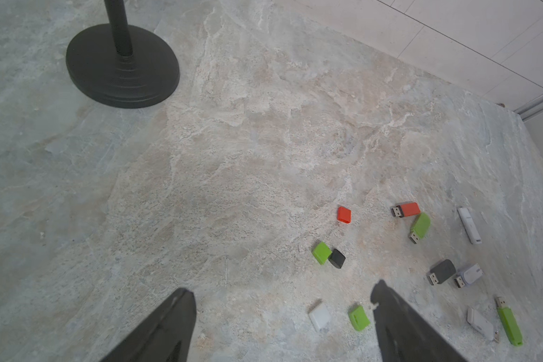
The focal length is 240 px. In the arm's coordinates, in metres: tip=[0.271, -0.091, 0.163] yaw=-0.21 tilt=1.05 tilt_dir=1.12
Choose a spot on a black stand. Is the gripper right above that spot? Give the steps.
Black stand: at (122, 66)
Going straight down, the gripper lands at: (224, 303)
Gap right in the picture ~ -0.144 m
Gap up in the picture ~ 0.214 m
Picture right, in the arm's axes = (cos(yaw), sin(yaw)) = (cos(-0.21), sin(-0.21)) = (0.978, -0.208)
Picture up, in the arm's axes = (-sin(yaw), cos(yaw)) = (0.208, 0.978)
Move = gap right * picture right + gap up * picture up = -0.144 * (0.978, -0.208) + 0.214 * (0.208, 0.978) = (-0.096, 0.239) m
Target = tip + move = (0.271, -0.091) + (-0.096, 0.239) = (0.175, 0.148) m
Distance to move = sqrt((-0.096)**2 + 0.239**2) = 0.258 m
Lined up (within 0.02 m)? 0.258 >= 0.02, so no
